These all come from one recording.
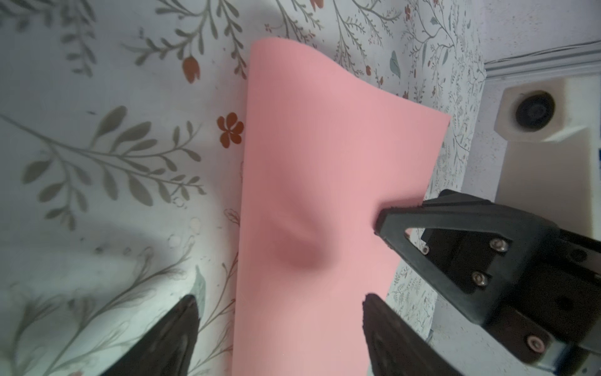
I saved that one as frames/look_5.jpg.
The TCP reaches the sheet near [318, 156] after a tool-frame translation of 20 mm right, 52 mm up and 42 mm forward.
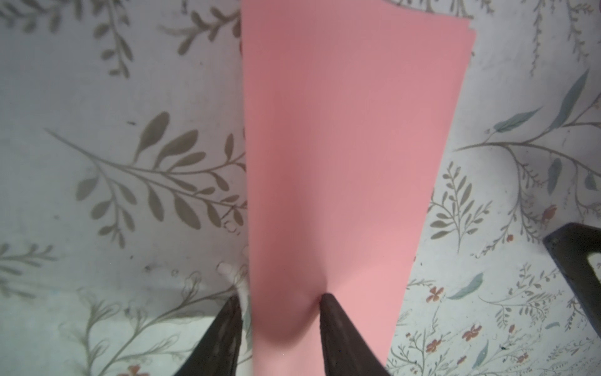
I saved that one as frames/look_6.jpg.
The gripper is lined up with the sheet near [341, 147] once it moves 24 mm right and 64 mm up.
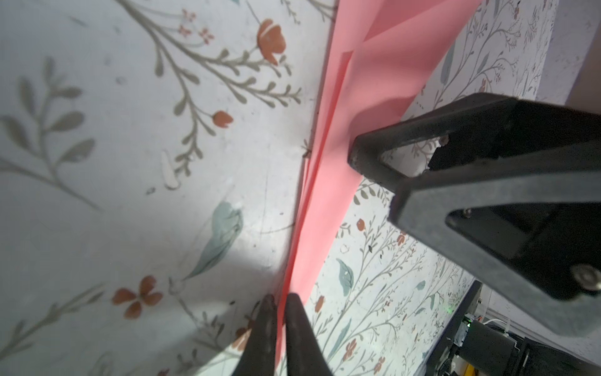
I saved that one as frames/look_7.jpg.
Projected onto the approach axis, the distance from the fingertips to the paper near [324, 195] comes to 27 mm.
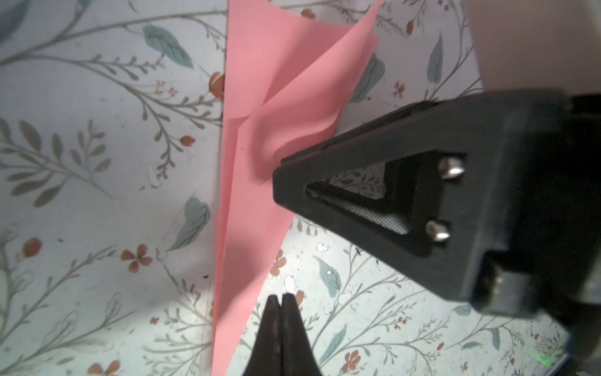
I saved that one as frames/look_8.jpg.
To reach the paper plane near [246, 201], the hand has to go left.
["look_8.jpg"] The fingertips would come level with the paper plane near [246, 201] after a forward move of 38 mm.
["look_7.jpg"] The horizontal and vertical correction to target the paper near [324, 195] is 21 mm right and 39 mm up.
